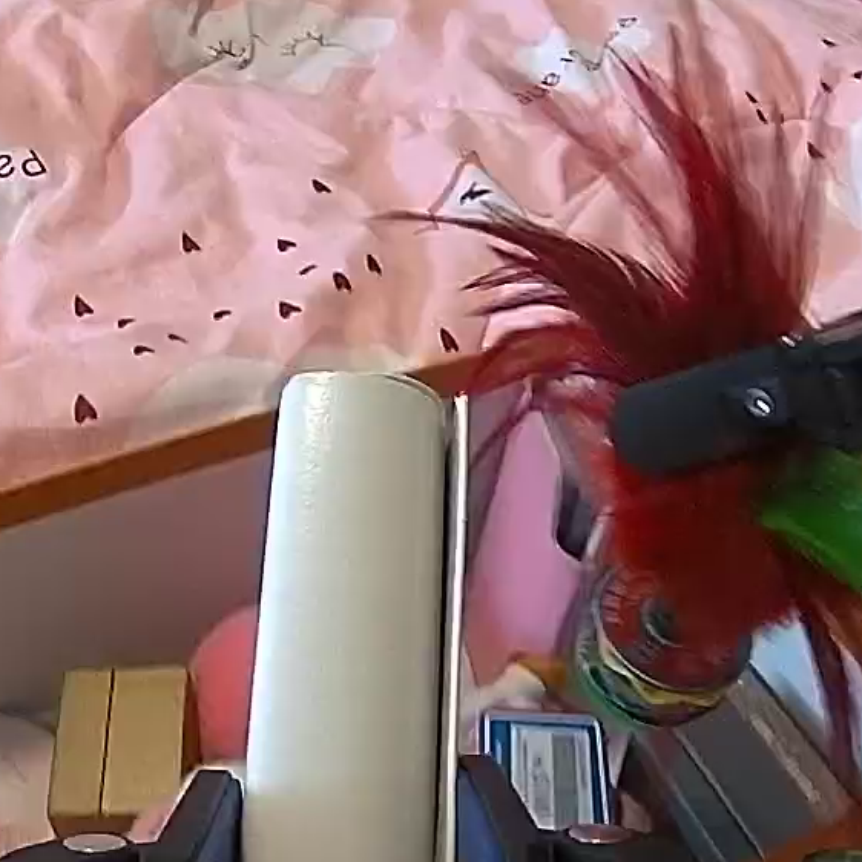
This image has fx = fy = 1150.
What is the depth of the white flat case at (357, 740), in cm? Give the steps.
Actual span ≈ 2.7 cm
Opposite edges: (248, 735), (455, 745)
Span in pixels = √((455 − 248)² + (745 − 735)²) = 207 px
Depth = focal length × actual span ÷ span in pixels = 1150 × 2.7 ÷ 207 = 15.0 cm
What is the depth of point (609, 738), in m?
0.345
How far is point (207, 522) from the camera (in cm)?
40.3
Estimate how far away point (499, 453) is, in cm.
42.6
